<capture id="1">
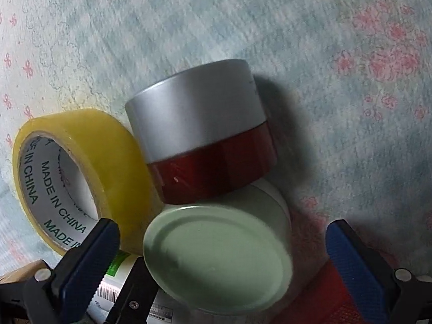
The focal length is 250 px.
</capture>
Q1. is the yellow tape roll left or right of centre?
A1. left

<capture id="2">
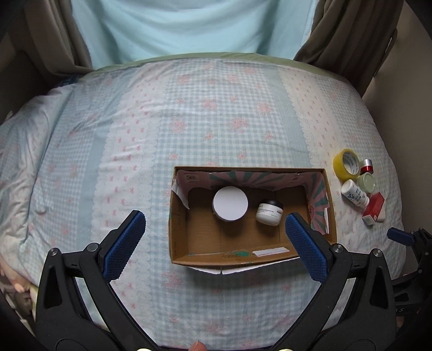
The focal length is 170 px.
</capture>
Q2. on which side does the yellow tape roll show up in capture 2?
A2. right

